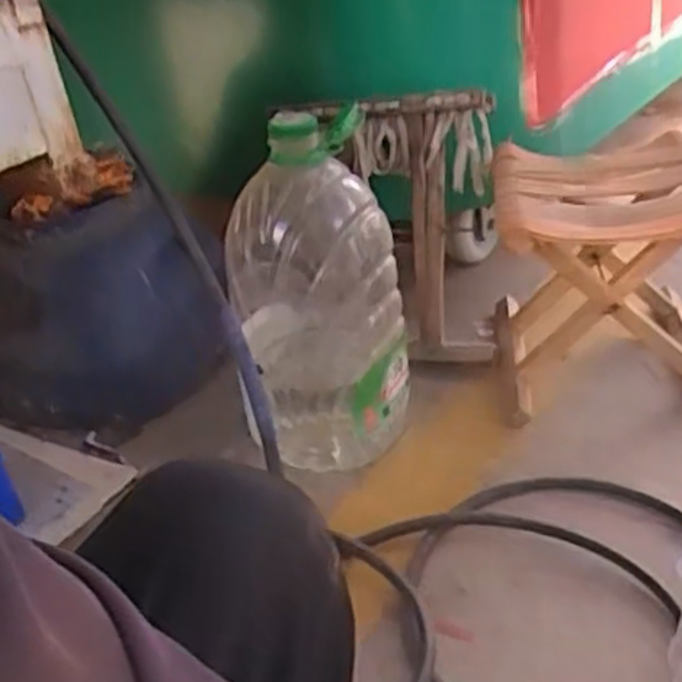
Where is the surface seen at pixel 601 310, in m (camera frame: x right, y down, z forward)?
(0.334, -0.040, 1.175)

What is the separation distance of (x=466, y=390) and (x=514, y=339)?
129 millimetres

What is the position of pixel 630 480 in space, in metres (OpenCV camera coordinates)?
(0.346, 0.166, 1.105)

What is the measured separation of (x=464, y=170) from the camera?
1.256 meters

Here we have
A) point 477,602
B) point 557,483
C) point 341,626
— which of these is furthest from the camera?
point 557,483

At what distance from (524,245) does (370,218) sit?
7.20 inches

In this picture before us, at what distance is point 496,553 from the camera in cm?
99.5

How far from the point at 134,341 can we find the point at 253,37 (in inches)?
19.18

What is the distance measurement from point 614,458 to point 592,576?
204mm

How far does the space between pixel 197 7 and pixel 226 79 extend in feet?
0.445

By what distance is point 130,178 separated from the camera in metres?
1.179

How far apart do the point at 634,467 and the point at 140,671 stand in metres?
0.884

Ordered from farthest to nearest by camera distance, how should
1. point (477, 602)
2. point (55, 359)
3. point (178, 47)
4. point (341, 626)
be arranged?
1. point (178, 47)
2. point (55, 359)
3. point (477, 602)
4. point (341, 626)

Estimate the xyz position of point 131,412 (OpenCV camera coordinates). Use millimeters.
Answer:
(-288, 98, 1241)

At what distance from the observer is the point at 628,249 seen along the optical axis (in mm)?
1234

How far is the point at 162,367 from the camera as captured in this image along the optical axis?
4.046 ft

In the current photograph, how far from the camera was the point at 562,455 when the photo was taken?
1146 millimetres

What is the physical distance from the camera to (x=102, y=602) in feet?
1.146

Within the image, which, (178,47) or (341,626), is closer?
(341,626)

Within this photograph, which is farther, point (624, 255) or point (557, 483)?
point (624, 255)

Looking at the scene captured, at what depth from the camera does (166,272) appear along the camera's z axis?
118.6cm

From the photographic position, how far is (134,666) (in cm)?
33.8

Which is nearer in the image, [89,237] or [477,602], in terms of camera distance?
[477,602]
